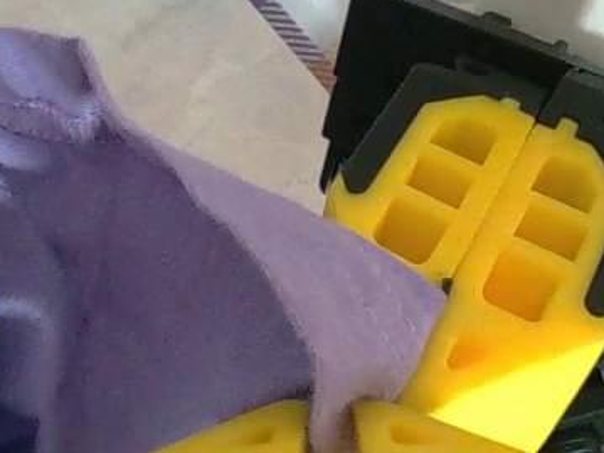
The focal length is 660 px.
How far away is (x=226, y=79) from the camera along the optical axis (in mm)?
571

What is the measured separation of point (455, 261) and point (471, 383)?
0.063 ft

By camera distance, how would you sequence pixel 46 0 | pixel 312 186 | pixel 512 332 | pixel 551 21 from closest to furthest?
pixel 512 332, pixel 551 21, pixel 46 0, pixel 312 186

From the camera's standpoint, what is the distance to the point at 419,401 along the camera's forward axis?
0.092m

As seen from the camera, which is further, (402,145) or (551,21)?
(551,21)

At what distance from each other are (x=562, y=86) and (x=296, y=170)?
17.60 inches

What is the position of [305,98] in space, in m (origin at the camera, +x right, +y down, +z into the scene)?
(0.004, -0.126, 0.643)

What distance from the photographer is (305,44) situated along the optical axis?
29.27 inches

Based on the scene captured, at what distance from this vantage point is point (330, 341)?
0.085 meters

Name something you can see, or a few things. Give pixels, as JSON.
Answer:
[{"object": "lavender-purple cotton t-shirt", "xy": [51, 285]}]

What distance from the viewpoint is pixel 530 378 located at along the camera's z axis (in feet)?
0.315

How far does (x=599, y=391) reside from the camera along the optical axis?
1.279 feet

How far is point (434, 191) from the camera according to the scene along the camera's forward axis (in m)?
0.116

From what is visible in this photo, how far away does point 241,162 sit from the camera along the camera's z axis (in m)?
0.526

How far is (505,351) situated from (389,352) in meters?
0.018

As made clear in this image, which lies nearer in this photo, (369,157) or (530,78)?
(369,157)

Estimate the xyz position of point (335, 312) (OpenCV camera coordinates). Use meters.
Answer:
(0.005, 0.011, 0.088)

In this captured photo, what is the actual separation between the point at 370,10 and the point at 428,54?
0.016 metres
